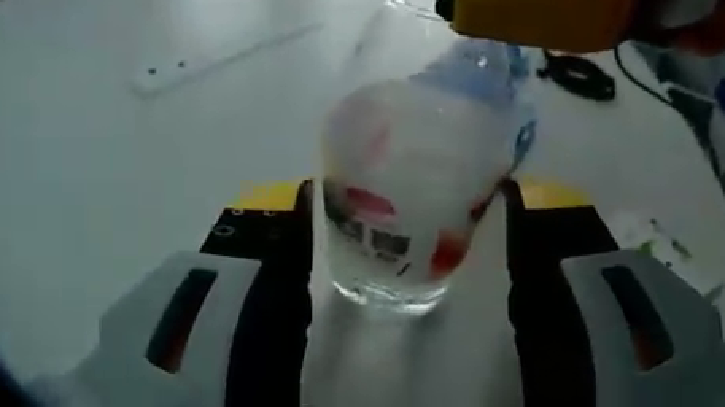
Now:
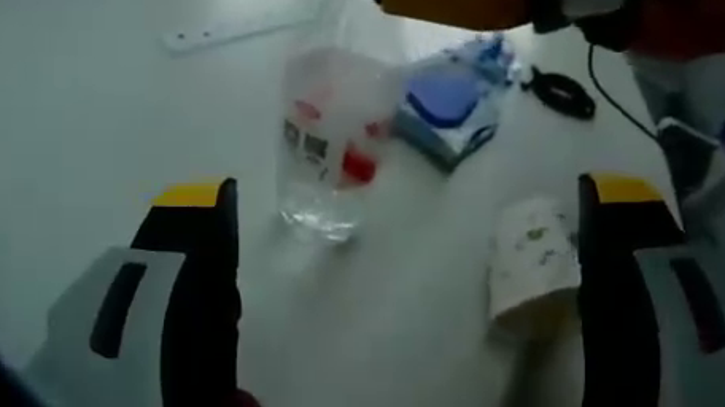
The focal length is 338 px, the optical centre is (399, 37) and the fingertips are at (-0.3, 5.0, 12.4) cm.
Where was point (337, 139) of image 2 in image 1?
[424, 233]
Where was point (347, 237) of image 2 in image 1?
[433, 304]
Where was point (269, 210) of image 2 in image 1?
[323, 284]
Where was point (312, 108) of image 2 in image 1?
[380, 202]
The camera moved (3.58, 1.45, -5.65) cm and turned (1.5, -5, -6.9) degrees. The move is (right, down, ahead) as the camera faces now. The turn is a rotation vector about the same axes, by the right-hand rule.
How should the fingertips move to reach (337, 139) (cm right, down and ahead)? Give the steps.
Match in image 1: (424, 233)
Lens distortion: too large to triangulate
Estimated depth ≈ 13.9 cm
Right of the camera ≈ -2.7 cm
Down from the camera ≈ 4.4 cm
Offset = (right, down, depth) − fingertips = (-2.7, 4.4, 13.9) − (-0.3, 5.0, 12.4) = (-2.4, -0.6, 1.5) cm
Between the fingers? maybe
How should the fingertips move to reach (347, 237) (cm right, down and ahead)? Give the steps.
Match in image 1: (433, 304)
Lens distortion: too large to triangulate
Estimated depth ≈ 18.4 cm
Right of the camera ≈ -3.3 cm
Down from the camera ≈ 12.6 cm
Offset = (right, down, depth) − fingertips = (-3.3, 12.6, 18.4) − (-0.3, 5.0, 12.4) = (-3.0, 7.6, 6.0) cm
Between the fingers? no
